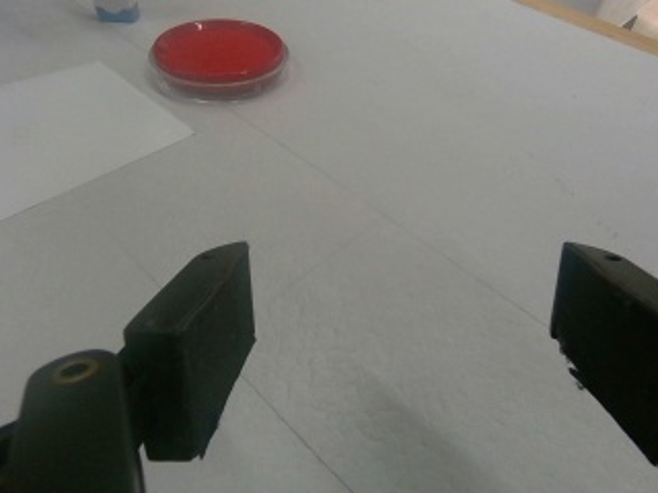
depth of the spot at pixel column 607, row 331 Approximately 0.077 m.
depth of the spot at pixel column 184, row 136 Approximately 0.233 m.
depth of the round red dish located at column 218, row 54 Approximately 0.266 m.
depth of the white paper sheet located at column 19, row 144 Approximately 0.224 m.
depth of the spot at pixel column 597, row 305 Approximately 0.080 m.
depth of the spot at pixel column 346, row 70 Approximately 0.287 m.
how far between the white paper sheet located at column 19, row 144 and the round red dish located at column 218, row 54 approx 0.113 m
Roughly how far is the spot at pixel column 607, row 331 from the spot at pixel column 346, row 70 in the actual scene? 0.250 m or so.
